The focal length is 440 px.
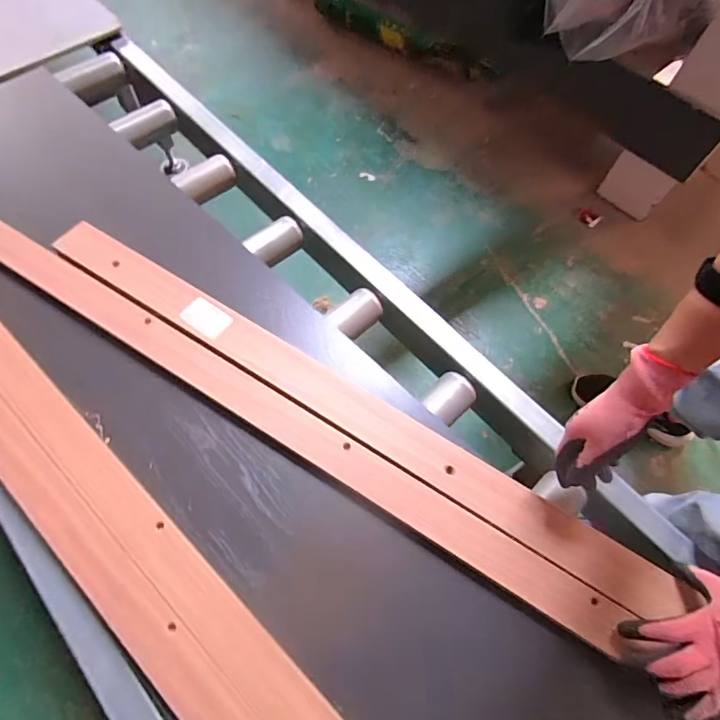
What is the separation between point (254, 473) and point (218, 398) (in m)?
0.107

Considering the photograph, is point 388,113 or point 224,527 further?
point 388,113

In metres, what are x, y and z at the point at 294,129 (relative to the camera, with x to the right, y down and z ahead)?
(-0.199, -0.698, 1.335)

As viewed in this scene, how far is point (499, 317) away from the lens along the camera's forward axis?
1058 mm

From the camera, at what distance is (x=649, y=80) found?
1106mm

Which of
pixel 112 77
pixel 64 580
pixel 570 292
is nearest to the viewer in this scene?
pixel 64 580

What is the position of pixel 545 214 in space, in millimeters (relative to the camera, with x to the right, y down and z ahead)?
(528, -414, 1257)

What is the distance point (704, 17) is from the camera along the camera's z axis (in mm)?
1009

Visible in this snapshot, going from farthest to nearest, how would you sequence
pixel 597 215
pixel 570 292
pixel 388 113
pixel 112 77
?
1. pixel 388 113
2. pixel 597 215
3. pixel 570 292
4. pixel 112 77

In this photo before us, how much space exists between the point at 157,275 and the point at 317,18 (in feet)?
5.190

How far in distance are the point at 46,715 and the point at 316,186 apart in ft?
4.021

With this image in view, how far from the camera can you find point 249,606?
0.466 metres

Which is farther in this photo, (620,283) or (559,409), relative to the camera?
(620,283)

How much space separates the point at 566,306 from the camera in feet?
3.600

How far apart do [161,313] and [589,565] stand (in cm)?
61.6

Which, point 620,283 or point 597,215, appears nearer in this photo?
point 620,283

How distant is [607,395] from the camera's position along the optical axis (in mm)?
433

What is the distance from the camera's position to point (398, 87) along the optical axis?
1.456m

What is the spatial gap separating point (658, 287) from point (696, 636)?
0.926m

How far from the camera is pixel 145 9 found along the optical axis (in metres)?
1.566

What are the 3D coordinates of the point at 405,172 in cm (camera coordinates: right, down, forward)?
(13.1, -54.6, 128.1)

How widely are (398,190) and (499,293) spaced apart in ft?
1.387

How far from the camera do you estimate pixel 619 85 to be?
114.4 centimetres
